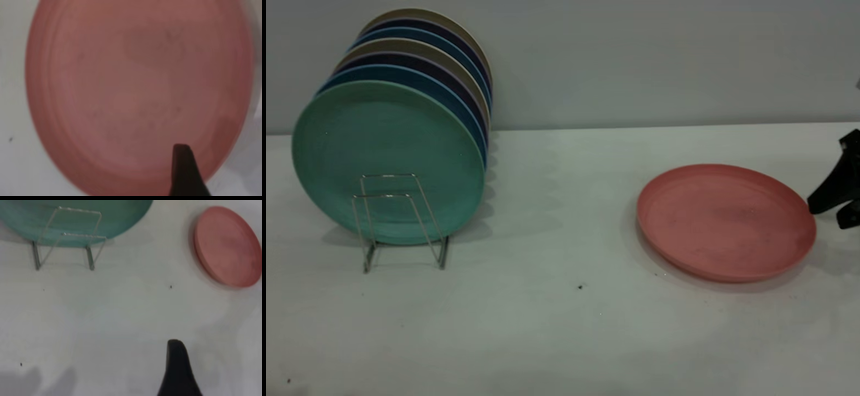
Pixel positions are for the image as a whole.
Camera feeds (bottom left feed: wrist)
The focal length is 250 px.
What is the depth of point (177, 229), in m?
0.38
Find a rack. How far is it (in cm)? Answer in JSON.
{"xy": [90, 259], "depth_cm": 30.6}
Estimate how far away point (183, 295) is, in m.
0.35
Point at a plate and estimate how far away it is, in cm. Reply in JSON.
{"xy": [228, 245], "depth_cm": 41.8}
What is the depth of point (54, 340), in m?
0.27
